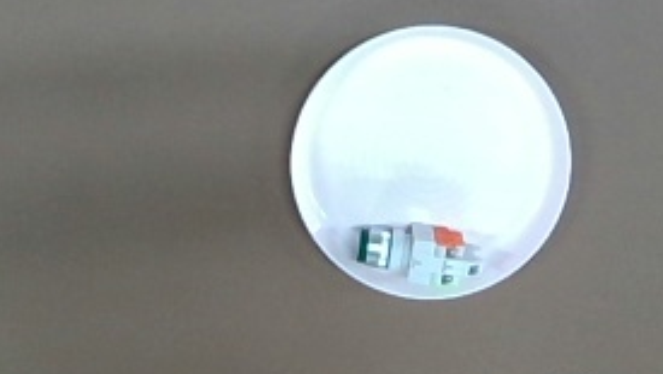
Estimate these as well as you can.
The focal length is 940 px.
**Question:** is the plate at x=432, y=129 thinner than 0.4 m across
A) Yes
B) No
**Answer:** A

